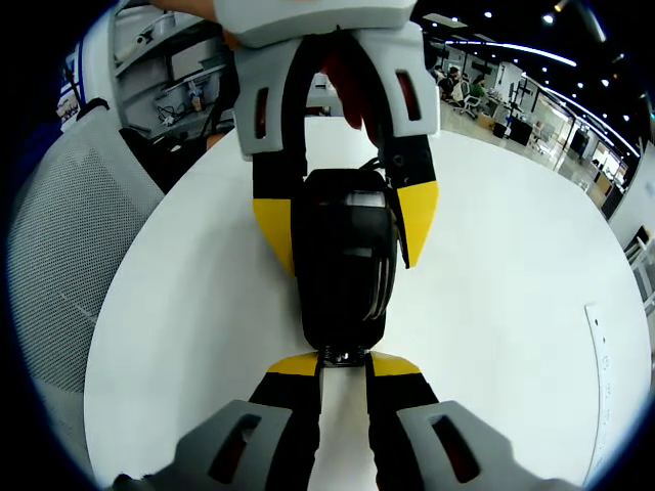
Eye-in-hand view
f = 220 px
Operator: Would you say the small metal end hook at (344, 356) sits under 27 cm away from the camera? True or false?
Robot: True
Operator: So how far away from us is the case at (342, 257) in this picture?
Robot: Roughly 8.7 cm
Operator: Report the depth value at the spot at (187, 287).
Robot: Roughly 15.2 cm
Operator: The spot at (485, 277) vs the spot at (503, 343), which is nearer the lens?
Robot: The spot at (503, 343)
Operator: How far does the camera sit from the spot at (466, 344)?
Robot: Roughly 12.6 cm
